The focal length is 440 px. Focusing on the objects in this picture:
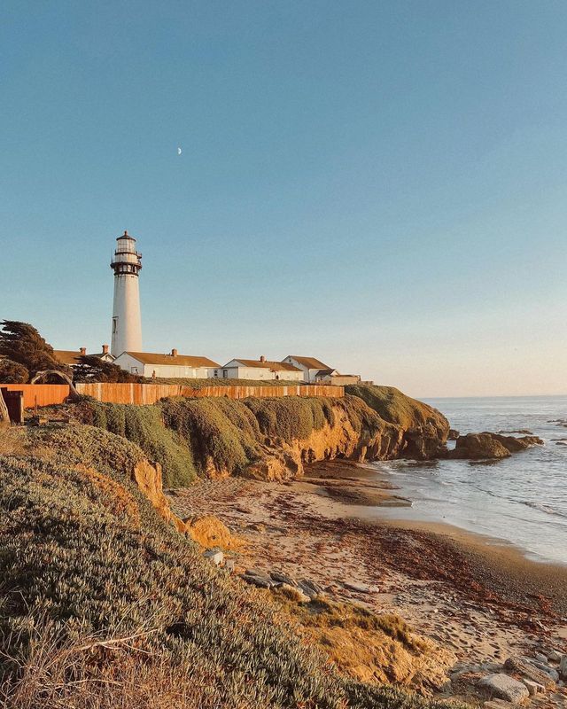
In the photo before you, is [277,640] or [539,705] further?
[539,705]

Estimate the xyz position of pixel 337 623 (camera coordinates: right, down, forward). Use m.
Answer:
(0.94, 4.70, 7.73)

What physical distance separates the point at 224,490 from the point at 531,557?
13623 millimetres

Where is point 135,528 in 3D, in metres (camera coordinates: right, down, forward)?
(-2.42, 2.84, 7.21)

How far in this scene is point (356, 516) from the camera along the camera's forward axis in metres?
20.3

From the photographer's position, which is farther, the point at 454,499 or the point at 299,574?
the point at 454,499

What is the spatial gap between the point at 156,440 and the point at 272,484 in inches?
284

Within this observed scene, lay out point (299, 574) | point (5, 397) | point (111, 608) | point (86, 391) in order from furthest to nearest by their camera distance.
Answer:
point (86, 391)
point (5, 397)
point (299, 574)
point (111, 608)

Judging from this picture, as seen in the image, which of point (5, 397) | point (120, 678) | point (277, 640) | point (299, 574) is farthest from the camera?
point (5, 397)

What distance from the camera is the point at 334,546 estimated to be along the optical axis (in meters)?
15.1

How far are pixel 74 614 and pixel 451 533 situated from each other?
689 inches

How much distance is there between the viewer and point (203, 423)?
1094 inches

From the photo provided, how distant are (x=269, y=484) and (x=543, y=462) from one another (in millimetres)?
27774

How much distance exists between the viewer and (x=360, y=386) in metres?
56.1

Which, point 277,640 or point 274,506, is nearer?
point 277,640

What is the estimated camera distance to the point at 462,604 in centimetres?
1137

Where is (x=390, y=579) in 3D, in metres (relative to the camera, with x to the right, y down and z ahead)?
(3.03, 6.37, 12.55)

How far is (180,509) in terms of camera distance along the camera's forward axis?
59.0ft

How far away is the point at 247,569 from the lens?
10414 millimetres

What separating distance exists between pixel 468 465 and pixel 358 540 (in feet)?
83.9

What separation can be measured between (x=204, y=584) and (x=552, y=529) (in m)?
19.2

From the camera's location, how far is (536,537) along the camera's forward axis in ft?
59.2

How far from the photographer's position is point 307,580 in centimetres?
1047
